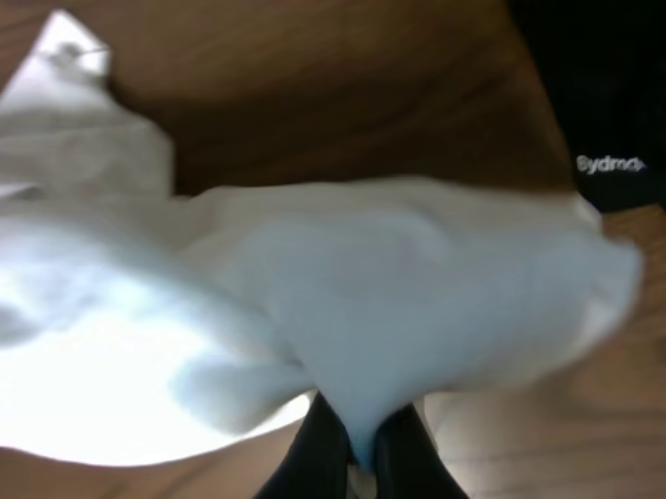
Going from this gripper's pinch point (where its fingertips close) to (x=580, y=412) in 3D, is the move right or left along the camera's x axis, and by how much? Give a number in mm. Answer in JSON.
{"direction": "right", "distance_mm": 157}

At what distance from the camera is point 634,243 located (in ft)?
0.914

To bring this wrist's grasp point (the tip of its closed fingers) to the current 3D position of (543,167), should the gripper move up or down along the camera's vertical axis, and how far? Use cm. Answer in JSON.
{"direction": "up", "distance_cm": 9.0}

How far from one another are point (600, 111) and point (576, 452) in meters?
0.223

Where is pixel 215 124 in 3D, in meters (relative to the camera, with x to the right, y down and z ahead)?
(-0.089, -0.097, 0.353)

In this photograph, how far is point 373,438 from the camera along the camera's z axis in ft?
0.220

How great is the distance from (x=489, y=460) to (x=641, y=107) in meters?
0.248

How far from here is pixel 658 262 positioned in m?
0.275

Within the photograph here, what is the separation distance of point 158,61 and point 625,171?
1.145ft

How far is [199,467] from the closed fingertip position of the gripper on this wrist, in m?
0.308

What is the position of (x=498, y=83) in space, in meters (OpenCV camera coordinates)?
(0.114, -0.114, 0.301)

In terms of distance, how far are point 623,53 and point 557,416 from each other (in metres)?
0.237

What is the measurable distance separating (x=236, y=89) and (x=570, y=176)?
0.251 meters

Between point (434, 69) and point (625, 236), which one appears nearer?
point (625, 236)

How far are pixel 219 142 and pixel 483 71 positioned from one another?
0.201m

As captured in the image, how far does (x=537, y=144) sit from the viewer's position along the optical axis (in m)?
0.295

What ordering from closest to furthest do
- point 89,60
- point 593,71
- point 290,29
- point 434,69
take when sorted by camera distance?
point 593,71 < point 434,69 < point 290,29 < point 89,60

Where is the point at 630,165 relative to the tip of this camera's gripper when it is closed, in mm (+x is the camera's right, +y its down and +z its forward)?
(176, -86, 168)

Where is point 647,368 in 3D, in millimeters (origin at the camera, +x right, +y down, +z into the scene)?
(203, 77, 276)

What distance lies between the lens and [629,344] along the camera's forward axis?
10.97 inches

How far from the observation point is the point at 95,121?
0.371 metres

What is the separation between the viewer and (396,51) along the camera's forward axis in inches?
12.57

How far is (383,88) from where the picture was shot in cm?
32.1

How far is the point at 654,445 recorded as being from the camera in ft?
0.898

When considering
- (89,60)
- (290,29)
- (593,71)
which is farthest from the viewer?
(89,60)

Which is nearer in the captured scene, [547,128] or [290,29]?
[547,128]
